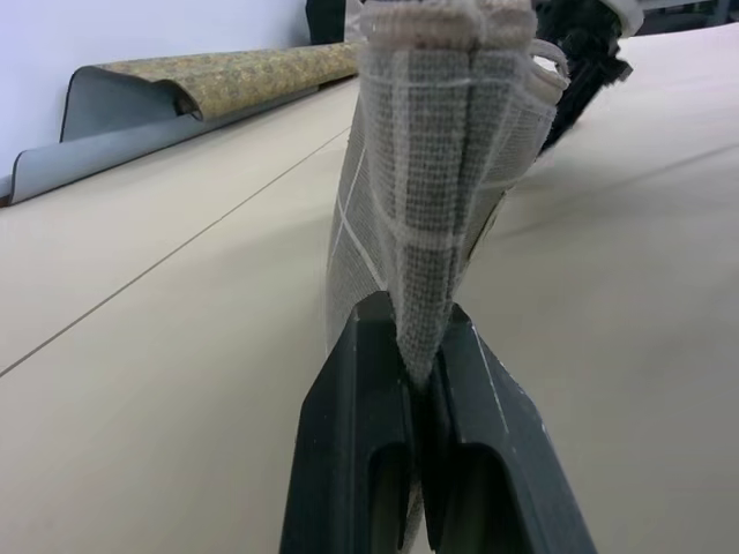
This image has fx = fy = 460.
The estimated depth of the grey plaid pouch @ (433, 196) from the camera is 5.9 centimetres.
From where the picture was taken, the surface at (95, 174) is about 54.1 centimetres away.
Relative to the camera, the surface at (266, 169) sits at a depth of 41.5 centimetres.
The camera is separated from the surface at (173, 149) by 56.2 centimetres.
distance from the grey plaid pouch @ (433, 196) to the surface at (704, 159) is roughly 29.2 centimetres
